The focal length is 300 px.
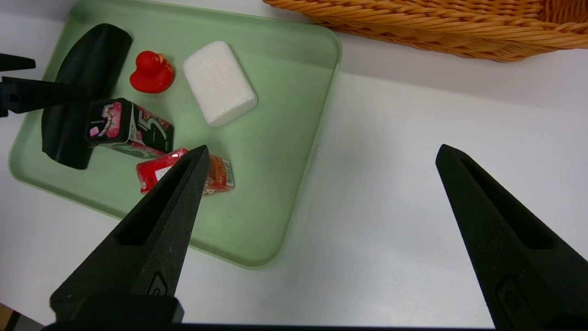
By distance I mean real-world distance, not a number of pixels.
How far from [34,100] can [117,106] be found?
0.229 ft

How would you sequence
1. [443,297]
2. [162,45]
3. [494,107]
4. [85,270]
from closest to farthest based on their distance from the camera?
1. [85,270]
2. [443,297]
3. [494,107]
4. [162,45]

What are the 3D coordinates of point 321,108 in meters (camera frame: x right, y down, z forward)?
(0.027, -0.063, 0.321)

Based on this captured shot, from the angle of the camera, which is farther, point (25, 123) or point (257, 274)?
point (25, 123)

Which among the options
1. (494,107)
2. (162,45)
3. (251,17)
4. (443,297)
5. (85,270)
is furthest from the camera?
(162,45)

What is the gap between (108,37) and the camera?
0.357 meters

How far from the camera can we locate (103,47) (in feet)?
1.162

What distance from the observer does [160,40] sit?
381 millimetres

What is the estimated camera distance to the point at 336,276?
0.287m

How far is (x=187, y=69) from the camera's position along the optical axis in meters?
0.333

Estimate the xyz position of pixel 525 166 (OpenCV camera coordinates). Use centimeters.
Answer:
(21.2, -0.1, 27.4)

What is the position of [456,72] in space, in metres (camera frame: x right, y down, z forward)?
(0.164, -0.097, 0.303)

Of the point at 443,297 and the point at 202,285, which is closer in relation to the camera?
the point at 443,297

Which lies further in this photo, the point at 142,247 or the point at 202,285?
the point at 202,285

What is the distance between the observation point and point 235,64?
1.060 feet

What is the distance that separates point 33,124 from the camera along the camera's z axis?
394 millimetres

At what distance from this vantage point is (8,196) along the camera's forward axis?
0.381 metres

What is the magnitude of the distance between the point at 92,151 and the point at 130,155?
54 mm

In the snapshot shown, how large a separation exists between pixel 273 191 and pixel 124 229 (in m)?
0.239

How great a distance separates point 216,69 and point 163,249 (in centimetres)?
28.4

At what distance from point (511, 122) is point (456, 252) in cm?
13.5

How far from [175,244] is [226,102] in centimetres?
24.8

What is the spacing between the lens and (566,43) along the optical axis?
20.6cm
